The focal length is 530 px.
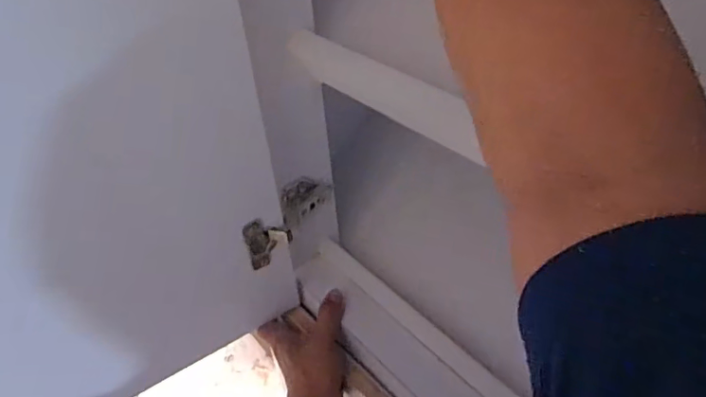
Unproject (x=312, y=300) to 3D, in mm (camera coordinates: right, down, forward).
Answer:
(-48, 115, 604)

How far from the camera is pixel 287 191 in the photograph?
55.8 centimetres

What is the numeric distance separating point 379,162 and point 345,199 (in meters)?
0.075

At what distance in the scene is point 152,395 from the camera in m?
2.600

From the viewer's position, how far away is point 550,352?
0.682 ft

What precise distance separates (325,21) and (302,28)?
0.022m

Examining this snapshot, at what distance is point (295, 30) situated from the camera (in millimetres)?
473

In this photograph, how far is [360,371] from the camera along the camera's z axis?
0.544 metres

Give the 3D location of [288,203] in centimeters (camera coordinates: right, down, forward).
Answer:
(-6.9, 0.4, 55.6)

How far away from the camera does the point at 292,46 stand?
0.481 meters

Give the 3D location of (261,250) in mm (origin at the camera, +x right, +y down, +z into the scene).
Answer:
(-94, 52, 530)

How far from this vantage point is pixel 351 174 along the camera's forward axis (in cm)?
70.5

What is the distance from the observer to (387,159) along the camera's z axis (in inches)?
26.06

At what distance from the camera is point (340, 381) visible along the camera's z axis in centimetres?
54.8
